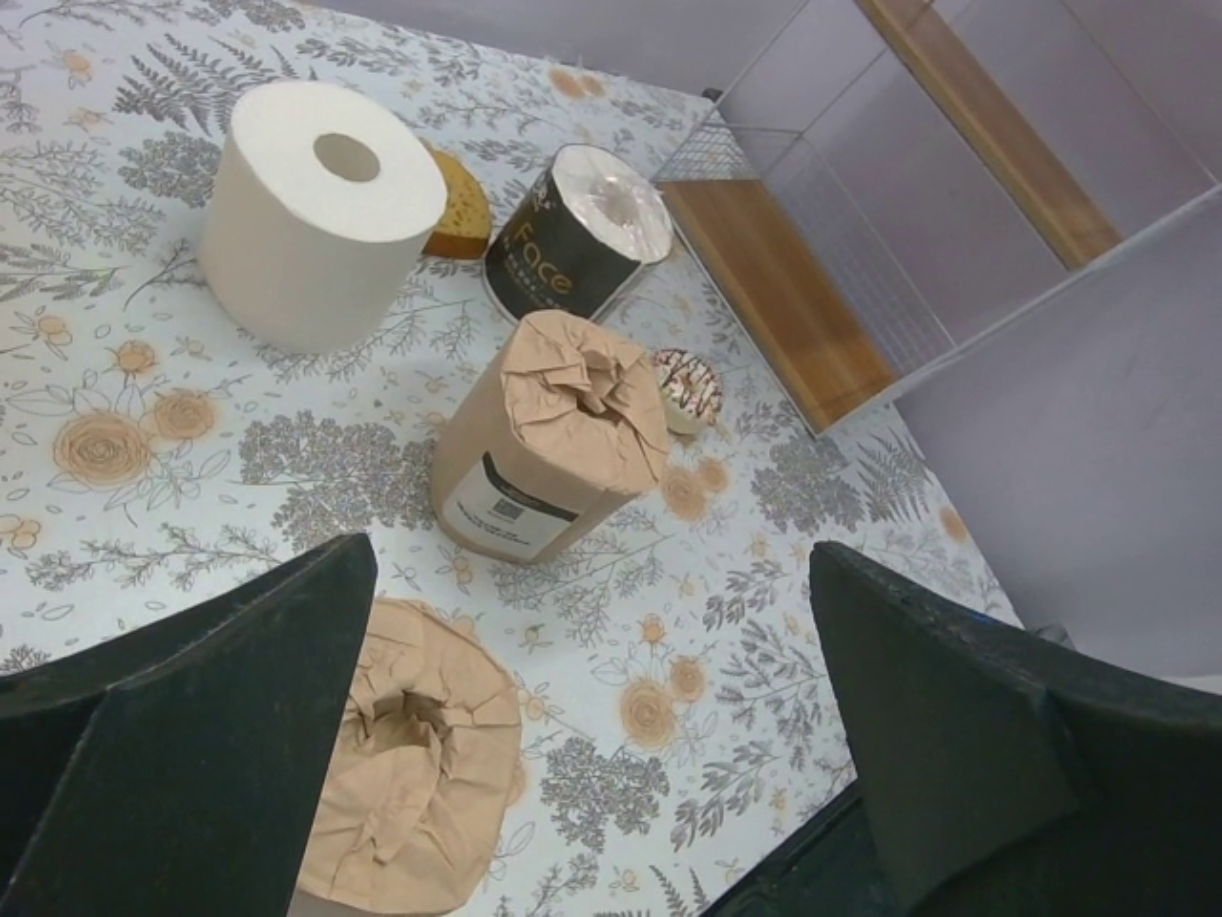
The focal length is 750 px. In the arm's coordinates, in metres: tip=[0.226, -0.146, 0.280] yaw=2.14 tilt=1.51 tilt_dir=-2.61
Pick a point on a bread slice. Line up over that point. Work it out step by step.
Bread slice: at (461, 237)
Going straight down, the gripper lands at: (269, 793)
Error right in the image ≈ 0.031 m
Error up in the image ≈ 0.365 m
Image right, in the arm's axes = (cos(yaw), sin(yaw)) = (cos(2.14), sin(2.14)) = (-0.539, 0.842)
Image up, in the arm's axes = (-sin(yaw), cos(yaw)) = (-0.842, -0.539)
Move = error right × image right + error up × image up = 0.031 × (-0.539, 0.842) + 0.365 × (-0.842, -0.539) = (-0.324, -0.171) m
Target = tip + move = (0.226, -0.146) + (-0.324, -0.171) = (-0.098, -0.317) m
Length of the move = √((-0.324)² + (-0.171)²) = 0.366 m
Lined up before the move (within 0.02 m)? 0.366 ≥ 0.02, so no
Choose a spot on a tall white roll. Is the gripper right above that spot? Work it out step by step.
Tall white roll: at (329, 191)
Going straight down, the gripper lands at: (269, 793)
Error right in the image ≈ -0.061 m (measured parallel to the ground, though from here the point appears right of the landing spot)
Error up in the image ≈ 0.253 m
Image right, in the arm's axes = (cos(yaw), sin(yaw)) = (cos(2.14), sin(2.14)) = (-0.539, 0.842)
Image up, in the arm's axes = (-sin(yaw), cos(yaw)) = (-0.842, -0.539)
Move = error right × image right + error up × image up = -0.061 × (-0.539, 0.842) + 0.253 × (-0.842, -0.539) = (-0.180, -0.188) m
Target = tip + move = (0.226, -0.146) + (-0.180, -0.188) = (0.046, -0.334) m
Length of the move = √((-0.180)² + (-0.188)²) = 0.260 m
Lined up (within 0.02 m)? 0.260 ≥ 0.02, so no
